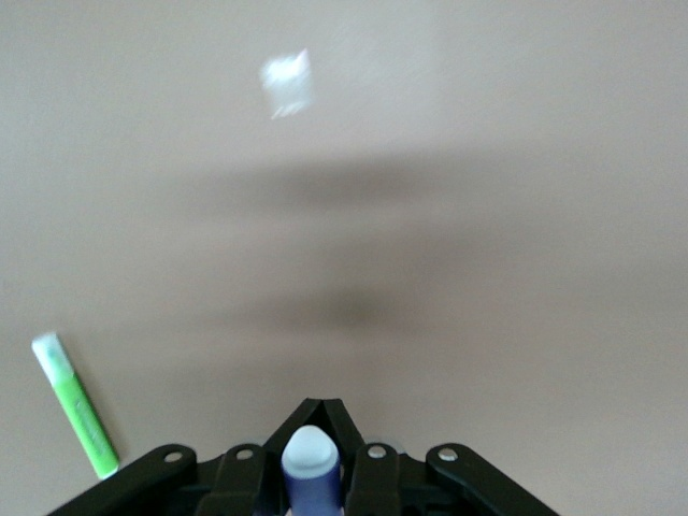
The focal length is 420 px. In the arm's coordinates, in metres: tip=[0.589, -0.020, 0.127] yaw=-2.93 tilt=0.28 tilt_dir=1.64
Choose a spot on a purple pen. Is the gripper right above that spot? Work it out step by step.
Purple pen: pixel (312, 462)
Where the gripper would land: (339, 285)
Offset right in the image ≈ 0.002 m
Offset up in the image ≈ 0.025 m, ignoring height (the point only appears below the landing spot because of the viewpoint)
Image right, in the arm's axes = (cos(yaw), sin(yaw)) = (cos(-2.93), sin(-2.93)) = (-0.978, -0.210)
Image up, in the arm's axes = (-sin(yaw), cos(yaw)) = (0.210, -0.978)
Move = offset right × image right + offset up × image up = 0.002 × (-0.978, -0.210) + 0.025 × (0.210, -0.978) = (0.003, -0.025) m
New position = tip + move = (0.589, -0.020) + (0.003, -0.025) = (0.592, -0.045) m
Length of the move = √(0.003² + (-0.025)²) = 0.025 m
Lined up (within 0.02 m)? 0.025 ≥ 0.02, so no
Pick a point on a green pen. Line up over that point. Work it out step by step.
Green pen: pixel (75, 405)
Where the gripper would land: (339, 285)
Offset right in the image ≈ -0.206 m
Offset up in the image ≈ -0.095 m
Image right, in the arm's axes = (cos(yaw), sin(yaw)) = (cos(-2.93), sin(-2.93)) = (-0.978, -0.210)
Image up, in the arm's axes = (-sin(yaw), cos(yaw)) = (0.210, -0.978)
Move = offset right × image right + offset up × image up = -0.206 × (-0.978, -0.210) + (-0.095) × (0.210, -0.978) = (0.182, 0.136) m
New position = tip + move = (0.589, -0.020) + (0.182, 0.136) = (0.771, 0.116) m
Length of the move = √(0.182² + 0.136²) = 0.227 m
Lined up to begin with (within 0.02 m)? 0.227 ≥ 0.02, so no
